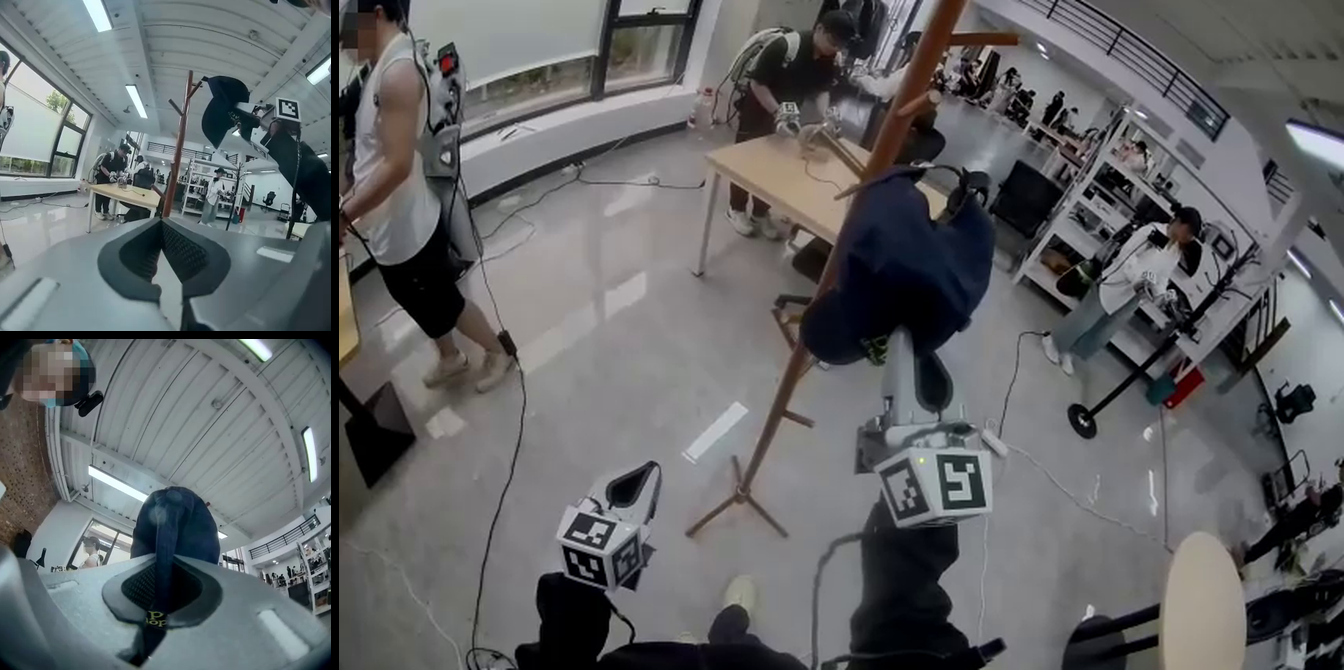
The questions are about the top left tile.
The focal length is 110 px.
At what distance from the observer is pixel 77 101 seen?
2.244 metres

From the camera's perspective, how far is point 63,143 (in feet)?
7.475

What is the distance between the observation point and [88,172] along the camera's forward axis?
9.265 feet

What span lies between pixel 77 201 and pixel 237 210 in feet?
16.004

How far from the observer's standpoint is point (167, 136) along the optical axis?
13.597 ft

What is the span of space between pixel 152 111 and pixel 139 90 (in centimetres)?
75.9

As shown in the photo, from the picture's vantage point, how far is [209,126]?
0.319m

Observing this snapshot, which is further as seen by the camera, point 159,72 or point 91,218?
point 159,72

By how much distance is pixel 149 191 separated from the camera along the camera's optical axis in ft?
6.559

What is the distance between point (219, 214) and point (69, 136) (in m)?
5.259

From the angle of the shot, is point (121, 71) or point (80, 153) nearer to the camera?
point (121, 71)

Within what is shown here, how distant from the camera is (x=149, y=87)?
5.899 feet

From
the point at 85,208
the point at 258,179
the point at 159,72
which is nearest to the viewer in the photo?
the point at 159,72

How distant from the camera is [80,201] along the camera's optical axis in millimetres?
2257

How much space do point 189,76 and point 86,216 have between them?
256.9 cm

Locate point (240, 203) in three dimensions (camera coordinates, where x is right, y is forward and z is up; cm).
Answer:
(263.1, 331.6, -132.5)

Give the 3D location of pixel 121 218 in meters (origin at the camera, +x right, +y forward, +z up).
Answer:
(-0.956, 2.120, -1.144)

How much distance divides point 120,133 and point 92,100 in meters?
2.233

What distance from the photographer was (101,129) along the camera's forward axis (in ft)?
10.825

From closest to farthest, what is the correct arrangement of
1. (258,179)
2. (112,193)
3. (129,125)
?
1. (112,193)
2. (129,125)
3. (258,179)

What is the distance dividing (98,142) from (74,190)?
1686mm

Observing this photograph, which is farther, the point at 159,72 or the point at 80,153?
the point at 80,153

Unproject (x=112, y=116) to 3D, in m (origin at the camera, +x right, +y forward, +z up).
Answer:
(-1.954, 3.578, 1.820)
